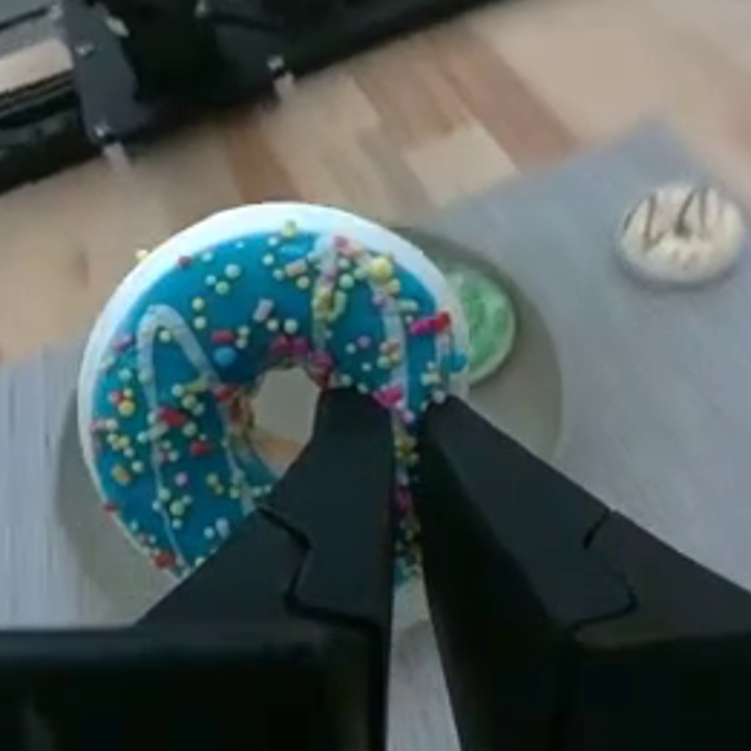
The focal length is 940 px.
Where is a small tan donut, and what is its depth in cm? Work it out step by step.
Location: (683, 222)
Edge pixels: (620, 235), (743, 235)
Span in the image = 743 − 620 = 123 px
Real span ≈ 4.7 cm
Distance = focal length × real span ÷ span in the image = 940 × 4.7 ÷ 123 = 35.9 cm
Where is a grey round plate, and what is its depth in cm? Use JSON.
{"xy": [516, 395], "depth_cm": 35.0}
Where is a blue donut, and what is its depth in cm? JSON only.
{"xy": [297, 294], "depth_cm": 10.7}
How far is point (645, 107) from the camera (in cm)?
46.8
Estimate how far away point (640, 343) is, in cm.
36.6
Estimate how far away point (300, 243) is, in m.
0.107
